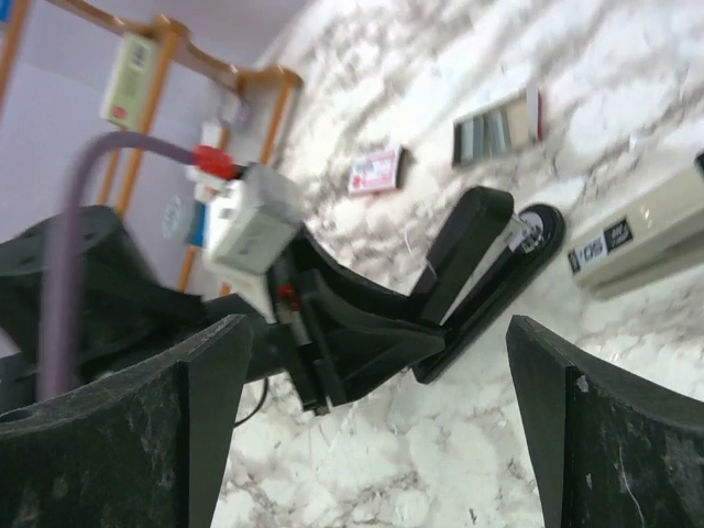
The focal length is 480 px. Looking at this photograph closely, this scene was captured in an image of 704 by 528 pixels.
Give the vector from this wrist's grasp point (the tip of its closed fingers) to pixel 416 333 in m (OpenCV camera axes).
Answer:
(0.033, 0.026, 0.161)

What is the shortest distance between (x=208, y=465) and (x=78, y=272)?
151 millimetres

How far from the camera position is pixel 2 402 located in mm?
264

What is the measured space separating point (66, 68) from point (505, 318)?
839mm

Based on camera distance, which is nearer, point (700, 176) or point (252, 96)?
point (700, 176)

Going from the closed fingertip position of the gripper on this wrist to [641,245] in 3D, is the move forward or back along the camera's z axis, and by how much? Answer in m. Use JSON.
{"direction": "forward", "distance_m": 0.070}

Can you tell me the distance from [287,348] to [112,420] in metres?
0.19

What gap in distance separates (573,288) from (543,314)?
0.083 feet

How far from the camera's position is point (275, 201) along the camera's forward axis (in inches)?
8.76

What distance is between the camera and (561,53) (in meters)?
0.33

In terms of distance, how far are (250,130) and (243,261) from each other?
1.760 feet

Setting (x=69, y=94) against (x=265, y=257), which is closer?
(x=265, y=257)

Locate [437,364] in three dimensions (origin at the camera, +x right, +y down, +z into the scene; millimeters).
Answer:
(62, 73, 341)

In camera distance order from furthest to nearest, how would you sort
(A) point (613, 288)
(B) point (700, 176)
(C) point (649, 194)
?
1. (A) point (613, 288)
2. (C) point (649, 194)
3. (B) point (700, 176)

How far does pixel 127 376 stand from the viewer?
0.10 m

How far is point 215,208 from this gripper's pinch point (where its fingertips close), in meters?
0.13

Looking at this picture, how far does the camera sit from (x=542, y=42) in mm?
340

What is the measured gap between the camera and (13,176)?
0.76 metres

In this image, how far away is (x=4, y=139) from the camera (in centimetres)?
77.0

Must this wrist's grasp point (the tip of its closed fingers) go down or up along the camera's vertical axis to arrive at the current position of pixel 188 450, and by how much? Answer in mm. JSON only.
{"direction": "down", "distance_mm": 21}

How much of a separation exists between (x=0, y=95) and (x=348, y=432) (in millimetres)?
512

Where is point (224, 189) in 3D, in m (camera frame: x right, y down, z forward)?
(-0.062, -0.037, 0.243)

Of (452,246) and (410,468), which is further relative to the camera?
(410,468)

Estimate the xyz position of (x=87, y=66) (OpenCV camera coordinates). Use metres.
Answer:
(-0.428, -0.322, 0.816)

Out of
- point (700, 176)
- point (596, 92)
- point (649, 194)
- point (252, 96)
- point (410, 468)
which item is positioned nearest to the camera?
point (700, 176)

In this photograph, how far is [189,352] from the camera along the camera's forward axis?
11.6 cm

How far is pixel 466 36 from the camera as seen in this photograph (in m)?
0.41
